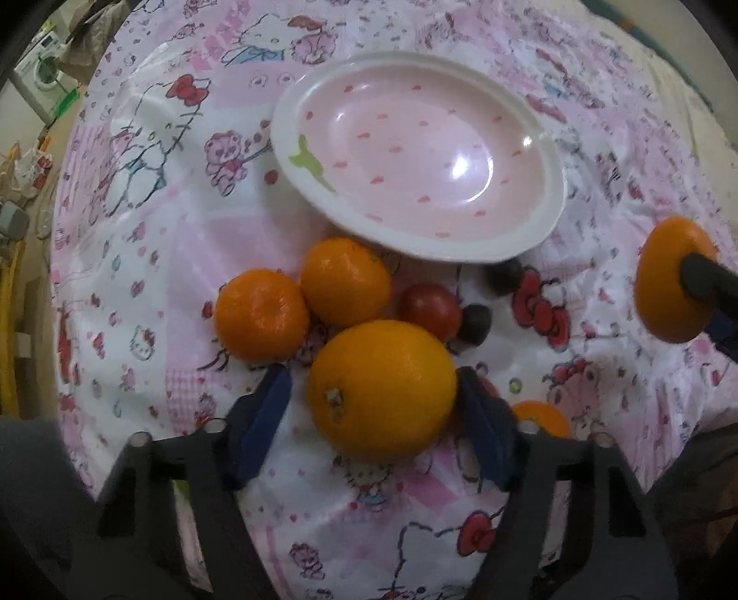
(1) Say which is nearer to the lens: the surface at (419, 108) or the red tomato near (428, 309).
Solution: The red tomato near (428, 309)
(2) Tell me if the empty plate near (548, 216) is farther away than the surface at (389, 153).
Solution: Nope
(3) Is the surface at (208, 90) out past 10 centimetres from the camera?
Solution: Yep
